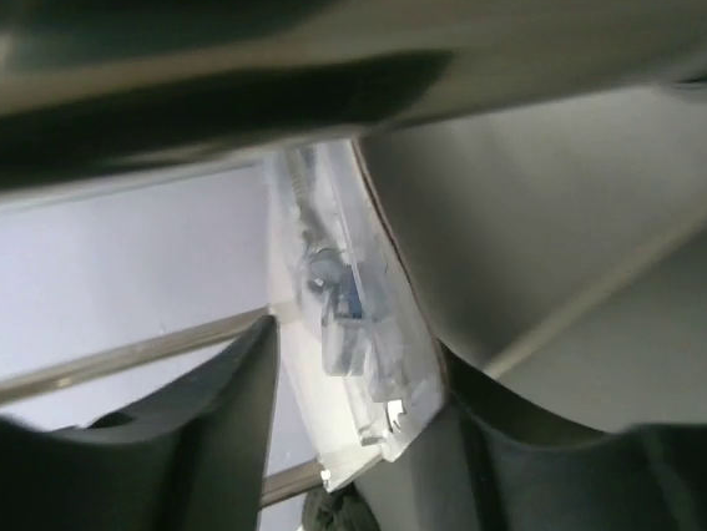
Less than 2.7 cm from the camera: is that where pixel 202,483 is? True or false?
False.
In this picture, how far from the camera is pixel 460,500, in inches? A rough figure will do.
Maybe 3 in.
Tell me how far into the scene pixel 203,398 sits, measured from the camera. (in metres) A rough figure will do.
0.08 m or so.
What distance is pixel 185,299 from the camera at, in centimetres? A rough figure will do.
Pixel 185,299 sits about 68 cm away.
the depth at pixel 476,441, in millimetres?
Maybe 62 mm.
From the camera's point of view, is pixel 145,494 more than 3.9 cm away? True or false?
True.
